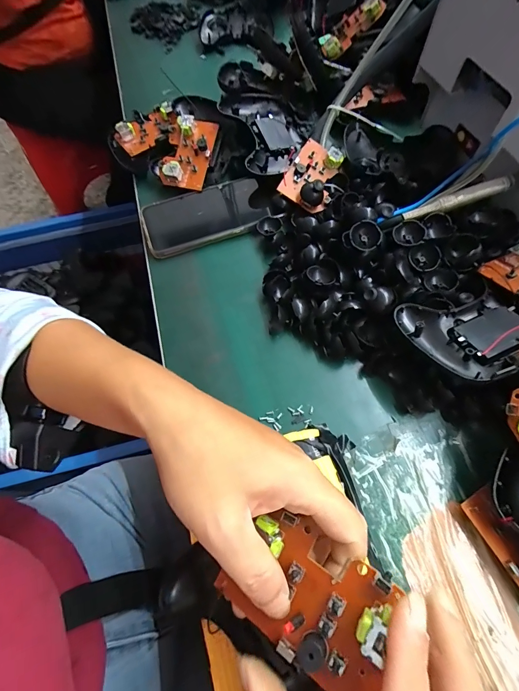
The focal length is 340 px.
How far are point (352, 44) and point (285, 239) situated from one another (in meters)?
0.363

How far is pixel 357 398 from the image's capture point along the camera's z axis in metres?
0.310

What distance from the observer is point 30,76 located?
763 millimetres

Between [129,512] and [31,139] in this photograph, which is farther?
[31,139]

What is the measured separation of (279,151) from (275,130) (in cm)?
3.6

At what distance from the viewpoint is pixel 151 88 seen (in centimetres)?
66.7

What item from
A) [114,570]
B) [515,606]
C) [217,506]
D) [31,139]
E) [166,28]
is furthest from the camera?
[31,139]

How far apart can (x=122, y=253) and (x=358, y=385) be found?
894mm

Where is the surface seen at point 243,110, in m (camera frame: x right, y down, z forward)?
(-0.020, -0.298, 0.421)

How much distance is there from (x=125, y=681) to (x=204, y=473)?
27.9cm

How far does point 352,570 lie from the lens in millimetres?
165

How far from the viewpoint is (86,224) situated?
89.2 cm

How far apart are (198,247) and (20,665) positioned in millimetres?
345

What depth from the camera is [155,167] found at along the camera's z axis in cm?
41.2

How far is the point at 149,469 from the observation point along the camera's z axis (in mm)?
473

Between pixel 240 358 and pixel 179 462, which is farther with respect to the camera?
pixel 240 358

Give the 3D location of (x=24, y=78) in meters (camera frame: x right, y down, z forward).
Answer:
(-0.536, -0.609, 0.756)

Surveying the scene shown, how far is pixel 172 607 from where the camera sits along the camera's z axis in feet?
0.733

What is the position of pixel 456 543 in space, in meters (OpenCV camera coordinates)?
(0.149, 0.149, 0.258)

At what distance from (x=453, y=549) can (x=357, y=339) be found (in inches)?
6.94

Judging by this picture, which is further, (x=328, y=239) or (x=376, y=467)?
(x=328, y=239)

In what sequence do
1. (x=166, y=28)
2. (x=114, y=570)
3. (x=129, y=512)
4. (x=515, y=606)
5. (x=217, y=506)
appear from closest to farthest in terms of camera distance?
(x=217, y=506) < (x=515, y=606) < (x=114, y=570) < (x=129, y=512) < (x=166, y=28)

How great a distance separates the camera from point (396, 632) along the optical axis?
133 mm
